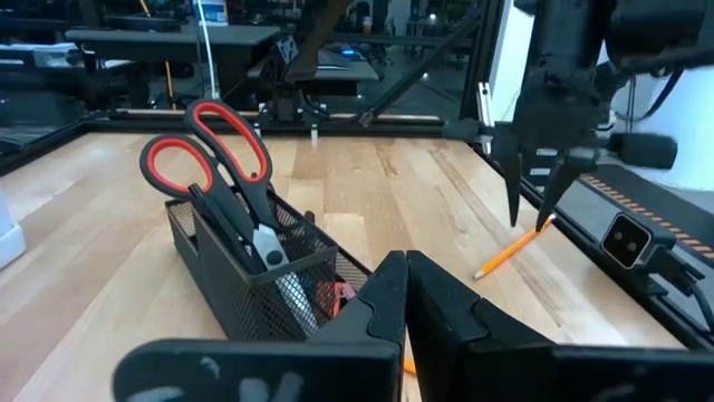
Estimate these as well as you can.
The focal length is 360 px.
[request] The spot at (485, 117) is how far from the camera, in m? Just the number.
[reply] 0.675
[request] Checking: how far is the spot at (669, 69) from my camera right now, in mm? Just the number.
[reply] 270
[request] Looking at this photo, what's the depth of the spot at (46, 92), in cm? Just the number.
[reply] 247.3
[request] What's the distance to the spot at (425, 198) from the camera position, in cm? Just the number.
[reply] 49.7
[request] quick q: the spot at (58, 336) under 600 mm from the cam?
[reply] yep
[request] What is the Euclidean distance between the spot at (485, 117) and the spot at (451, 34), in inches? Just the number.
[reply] 6.6
